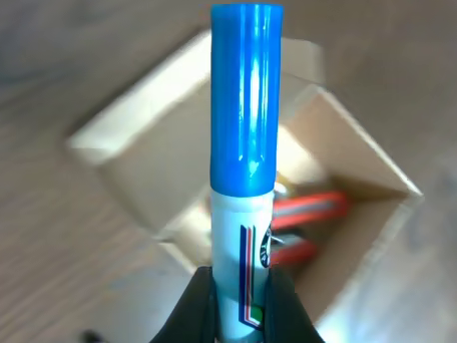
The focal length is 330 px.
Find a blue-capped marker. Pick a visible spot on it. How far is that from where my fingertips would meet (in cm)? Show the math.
Where the fingertips would meet: at (229, 284), depth ≈ 9.5 cm
Blue-capped marker: at (247, 23), depth ≈ 6.5 cm
Ahead = object depth - fingertip depth = 6.5 - 9.5 = -3.0 cm
Right of the fingertips ≈ 0.4 cm
Down from the fingertips ≈ -6.3 cm
Straight-line distance = √(ahead² + right² + down²) = √((-3.0)² + 0.4² + (-6.3)²) = 7.0 cm
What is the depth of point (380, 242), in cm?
28.0
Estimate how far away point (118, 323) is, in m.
0.315
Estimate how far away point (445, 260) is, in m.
0.405
